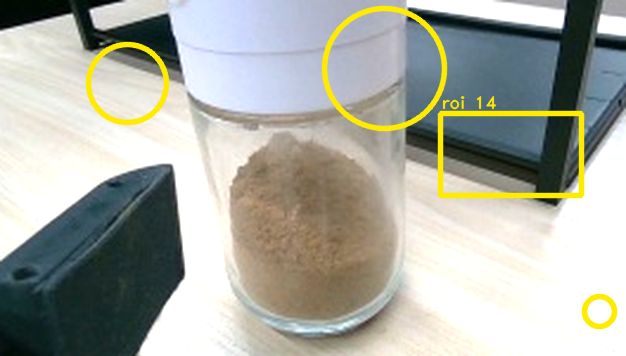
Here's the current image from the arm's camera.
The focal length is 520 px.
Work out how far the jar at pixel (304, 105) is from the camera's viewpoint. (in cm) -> 13 cm.
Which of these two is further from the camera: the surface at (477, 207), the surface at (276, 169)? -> The surface at (477, 207).
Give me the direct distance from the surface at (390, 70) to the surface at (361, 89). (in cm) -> 1 cm.
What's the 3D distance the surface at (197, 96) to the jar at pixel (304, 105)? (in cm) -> 3 cm.
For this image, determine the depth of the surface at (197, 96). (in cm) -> 14 cm.
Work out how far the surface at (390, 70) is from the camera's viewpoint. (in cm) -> 13 cm.
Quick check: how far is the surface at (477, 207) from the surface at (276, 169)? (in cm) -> 12 cm.
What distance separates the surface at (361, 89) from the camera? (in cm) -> 13 cm.
